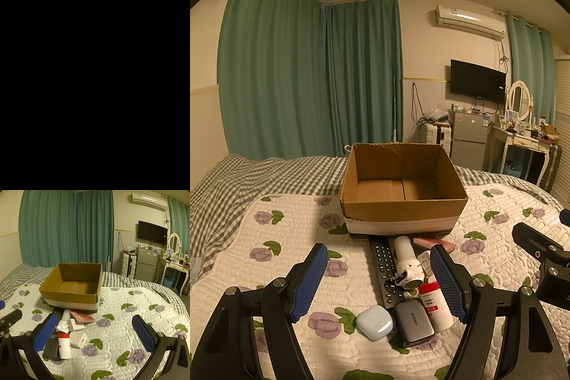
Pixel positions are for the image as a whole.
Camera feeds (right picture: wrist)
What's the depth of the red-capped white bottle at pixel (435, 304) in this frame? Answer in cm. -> 19.9 centimeters
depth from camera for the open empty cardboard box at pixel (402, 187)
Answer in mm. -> 454 millimeters
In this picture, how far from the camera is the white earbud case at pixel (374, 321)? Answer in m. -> 0.198 meters
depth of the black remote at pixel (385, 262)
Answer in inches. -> 11.3 inches
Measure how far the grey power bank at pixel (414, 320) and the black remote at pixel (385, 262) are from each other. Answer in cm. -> 11.6 centimeters
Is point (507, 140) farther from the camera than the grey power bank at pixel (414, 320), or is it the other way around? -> point (507, 140)
